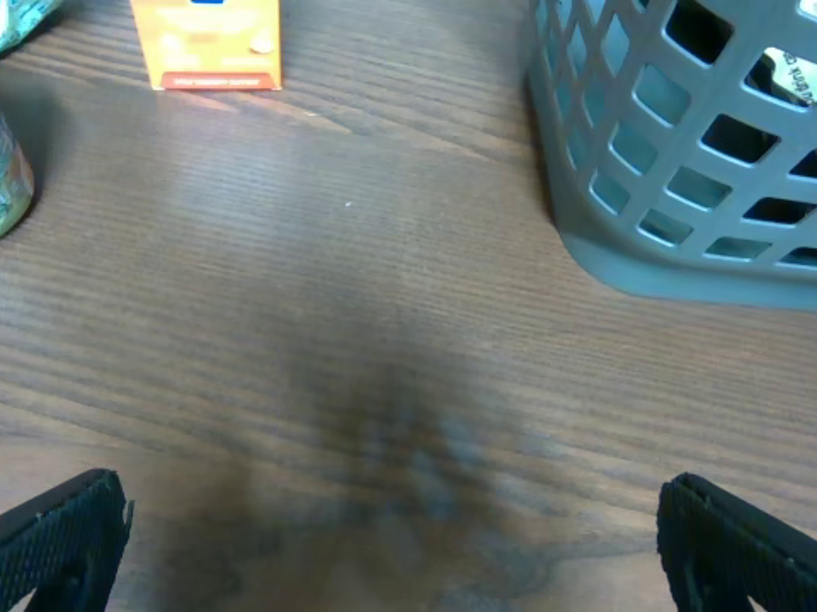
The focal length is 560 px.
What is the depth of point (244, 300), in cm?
22.6
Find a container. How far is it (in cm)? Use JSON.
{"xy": [714, 204], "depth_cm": 21.5}
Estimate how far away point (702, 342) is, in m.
0.25
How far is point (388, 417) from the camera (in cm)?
20.8
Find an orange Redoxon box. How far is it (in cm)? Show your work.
Pixel: (210, 39)
Endpoints: (142, 45), (279, 45)
Size in pixels = 279 − 142 = 137 px
True size ≈ 6.6 cm
Depth = focal length × true size ÷ size in pixels = 560 × 6.6 ÷ 137 = 27.0 cm
